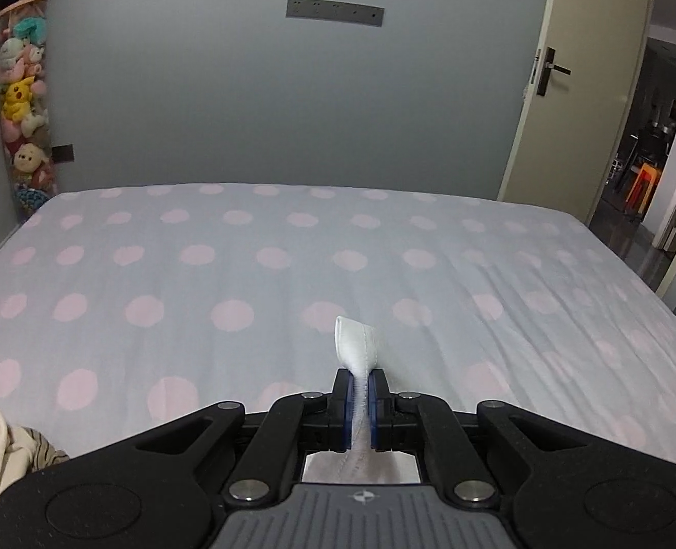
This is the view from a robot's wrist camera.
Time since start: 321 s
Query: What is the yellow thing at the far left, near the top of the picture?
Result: It looks like a yellow plush toy, packed in with other stuffed toys.
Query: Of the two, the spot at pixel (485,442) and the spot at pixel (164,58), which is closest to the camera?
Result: the spot at pixel (485,442)
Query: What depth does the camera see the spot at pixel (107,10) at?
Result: 1.140 metres
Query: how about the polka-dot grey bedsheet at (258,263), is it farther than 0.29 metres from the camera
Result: yes
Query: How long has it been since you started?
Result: 321 seconds
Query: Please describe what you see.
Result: My black gripper is holding a piece of white fabric over a bed with a spotted sheet, with stuffed toys on the left and an open door on the right.
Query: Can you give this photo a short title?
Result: Robot gripper above a bed
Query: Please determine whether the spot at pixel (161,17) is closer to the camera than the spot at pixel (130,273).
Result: no
